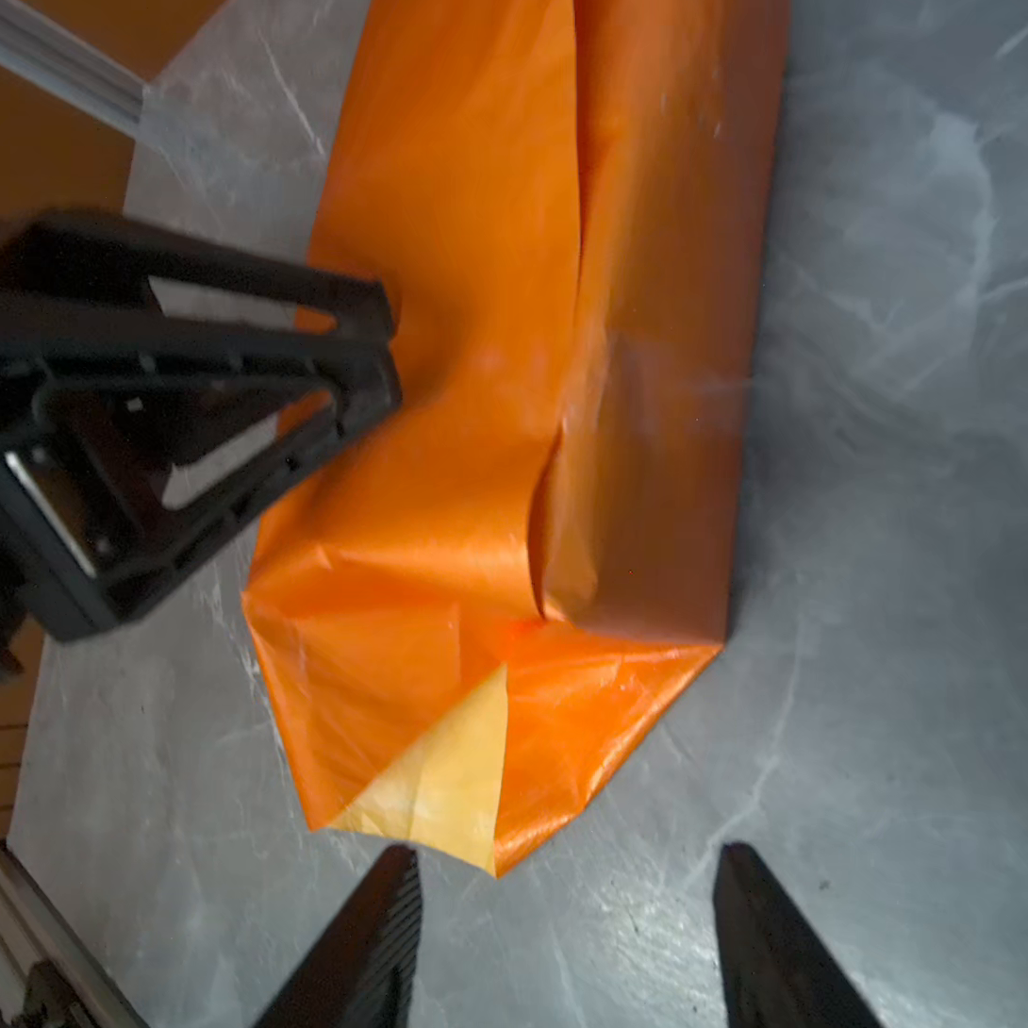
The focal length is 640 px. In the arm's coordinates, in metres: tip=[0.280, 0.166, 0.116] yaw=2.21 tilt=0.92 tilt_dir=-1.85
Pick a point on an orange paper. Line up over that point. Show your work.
Orange paper: at (486, 599)
Spot straight below the gripper: (795, 789)
Gap right in the image ~ -0.042 m
Gap up in the image ~ 0.044 m
Image right, in the arm's axes = (cos(yaw), sin(yaw)) = (cos(2.21), sin(2.21)) = (-0.597, 0.803)
Image up, in the arm's axes = (-sin(yaw), cos(yaw)) = (-0.803, -0.597)
Move = gap right * image right + gap up * image up = -0.042 * (-0.597, 0.803) + 0.044 * (-0.803, -0.597) = (-0.010, -0.060) m
Target = tip + move = (0.280, 0.166) + (-0.010, -0.060) = (0.270, 0.106) m
Distance to move = sqrt((-0.010)**2 + (-0.060)**2) = 0.061 m
Lined up before the move (within 0.02 m)? 0.061 >= 0.02, so no
